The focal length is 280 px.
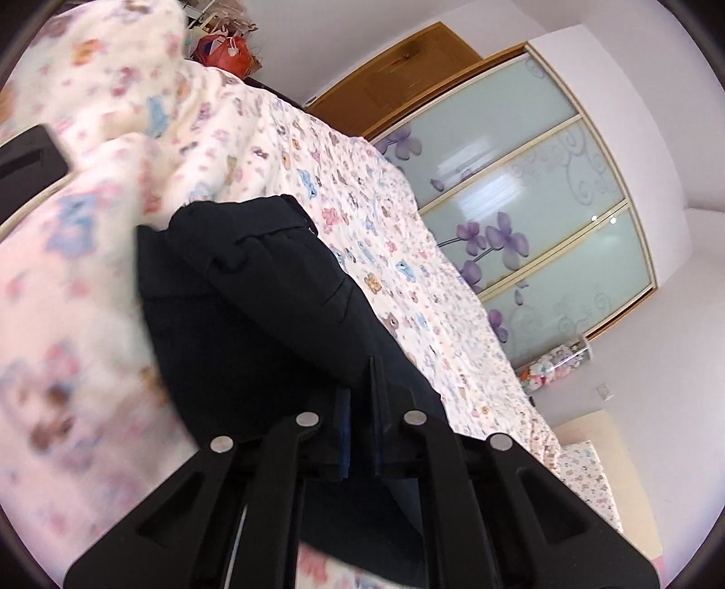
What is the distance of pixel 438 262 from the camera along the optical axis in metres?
1.03

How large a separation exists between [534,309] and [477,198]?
1.02 metres

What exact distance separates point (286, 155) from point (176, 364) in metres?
0.33

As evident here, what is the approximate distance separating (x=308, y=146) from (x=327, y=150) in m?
0.10

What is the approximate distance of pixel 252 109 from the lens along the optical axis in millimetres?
277

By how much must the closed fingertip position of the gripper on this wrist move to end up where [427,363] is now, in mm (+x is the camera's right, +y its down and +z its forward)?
(107, 76, 312)

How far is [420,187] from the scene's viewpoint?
2.07 metres

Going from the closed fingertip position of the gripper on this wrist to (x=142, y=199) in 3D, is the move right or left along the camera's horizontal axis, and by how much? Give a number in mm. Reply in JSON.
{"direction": "left", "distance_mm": 135}

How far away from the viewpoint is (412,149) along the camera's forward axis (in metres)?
2.00

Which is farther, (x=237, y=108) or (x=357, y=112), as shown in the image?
(x=357, y=112)

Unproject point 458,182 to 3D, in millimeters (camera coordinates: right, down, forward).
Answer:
(745, -888, 1961)

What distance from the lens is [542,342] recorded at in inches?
80.39

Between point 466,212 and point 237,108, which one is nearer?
point 237,108

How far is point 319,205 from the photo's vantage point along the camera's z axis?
385 millimetres

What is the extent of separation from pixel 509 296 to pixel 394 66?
8.507 feet

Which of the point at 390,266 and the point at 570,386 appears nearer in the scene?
the point at 390,266

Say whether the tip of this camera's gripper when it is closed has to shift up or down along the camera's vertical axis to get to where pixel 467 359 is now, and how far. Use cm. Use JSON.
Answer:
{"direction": "down", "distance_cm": 14.4}

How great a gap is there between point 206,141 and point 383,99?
9.348ft

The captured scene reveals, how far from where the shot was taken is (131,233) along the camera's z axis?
111mm

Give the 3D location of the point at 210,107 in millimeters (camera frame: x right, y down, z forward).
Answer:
(-167, -205, 217)

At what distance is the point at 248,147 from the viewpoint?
10.67 inches

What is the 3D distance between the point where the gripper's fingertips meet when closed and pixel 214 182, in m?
0.19

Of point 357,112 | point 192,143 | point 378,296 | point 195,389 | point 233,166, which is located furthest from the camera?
point 357,112

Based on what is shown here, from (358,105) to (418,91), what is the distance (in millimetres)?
661

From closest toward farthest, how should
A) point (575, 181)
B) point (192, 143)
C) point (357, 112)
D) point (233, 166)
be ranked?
1. point (192, 143)
2. point (233, 166)
3. point (575, 181)
4. point (357, 112)

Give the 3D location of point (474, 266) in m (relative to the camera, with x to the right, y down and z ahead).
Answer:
(0.884, -0.243, 2.096)

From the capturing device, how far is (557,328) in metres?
1.97
